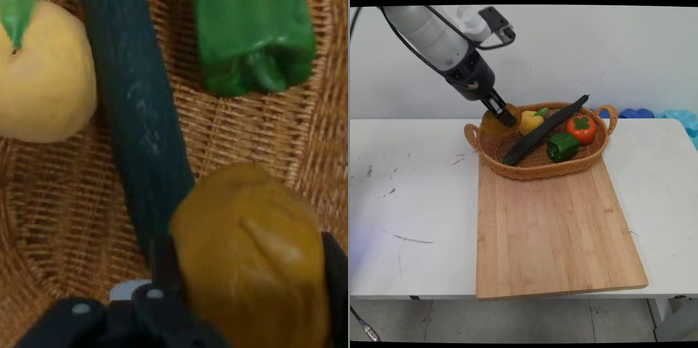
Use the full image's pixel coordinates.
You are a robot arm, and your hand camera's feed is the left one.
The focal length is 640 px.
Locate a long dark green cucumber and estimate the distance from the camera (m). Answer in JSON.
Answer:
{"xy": [133, 90], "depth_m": 0.339}

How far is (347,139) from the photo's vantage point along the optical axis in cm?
38.4

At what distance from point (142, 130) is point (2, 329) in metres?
0.133

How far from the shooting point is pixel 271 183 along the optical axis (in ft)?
0.641

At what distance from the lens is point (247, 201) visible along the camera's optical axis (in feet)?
0.599

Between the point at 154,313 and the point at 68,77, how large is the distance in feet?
0.740

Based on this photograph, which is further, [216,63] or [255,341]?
[216,63]

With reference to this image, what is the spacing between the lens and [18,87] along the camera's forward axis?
0.334 meters

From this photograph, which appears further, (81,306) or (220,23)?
(220,23)

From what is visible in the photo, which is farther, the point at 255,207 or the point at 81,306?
the point at 255,207

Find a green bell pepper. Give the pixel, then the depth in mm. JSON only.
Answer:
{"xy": [251, 9], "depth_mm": 350}

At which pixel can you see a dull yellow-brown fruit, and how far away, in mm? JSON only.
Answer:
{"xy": [253, 265], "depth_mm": 167}

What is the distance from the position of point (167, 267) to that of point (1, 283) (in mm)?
227

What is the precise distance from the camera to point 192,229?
7.28 inches

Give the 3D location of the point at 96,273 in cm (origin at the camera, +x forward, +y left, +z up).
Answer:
(38.2, 4.6, -6.0)

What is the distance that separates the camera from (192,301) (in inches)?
6.74

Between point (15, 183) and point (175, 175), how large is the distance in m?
0.111

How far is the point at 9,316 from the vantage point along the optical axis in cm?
36.0

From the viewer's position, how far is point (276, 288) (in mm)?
165

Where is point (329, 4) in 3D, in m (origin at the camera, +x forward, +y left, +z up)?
(0.417, -0.097, 0.106)
